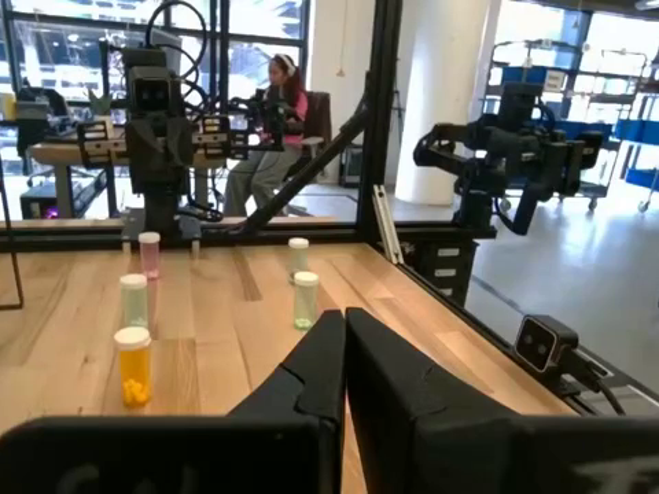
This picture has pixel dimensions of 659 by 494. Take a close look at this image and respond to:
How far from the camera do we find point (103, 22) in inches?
148.20

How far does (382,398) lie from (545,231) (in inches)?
183.97

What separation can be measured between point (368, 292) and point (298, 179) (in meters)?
0.248

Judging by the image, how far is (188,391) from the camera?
377mm

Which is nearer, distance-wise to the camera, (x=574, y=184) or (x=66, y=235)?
(x=66, y=235)

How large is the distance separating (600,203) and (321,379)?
6.535m

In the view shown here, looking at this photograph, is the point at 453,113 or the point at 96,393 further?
the point at 453,113

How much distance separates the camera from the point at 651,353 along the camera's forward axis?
2316mm

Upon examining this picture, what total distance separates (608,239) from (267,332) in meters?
4.522

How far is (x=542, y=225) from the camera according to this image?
14.825 ft

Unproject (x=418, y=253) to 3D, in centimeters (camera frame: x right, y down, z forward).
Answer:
(16.8, 1.2, 86.7)

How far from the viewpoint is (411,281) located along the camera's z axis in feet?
2.189

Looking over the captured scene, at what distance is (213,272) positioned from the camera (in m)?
0.638

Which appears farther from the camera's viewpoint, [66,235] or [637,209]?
[637,209]

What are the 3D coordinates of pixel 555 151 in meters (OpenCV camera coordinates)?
(0.398, -0.169, 0.812)

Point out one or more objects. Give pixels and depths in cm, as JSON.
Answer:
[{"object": "mid-row orange bottle", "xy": [133, 367], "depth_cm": 34.3}]

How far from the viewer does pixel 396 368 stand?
74 mm

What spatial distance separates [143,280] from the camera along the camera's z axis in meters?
0.445
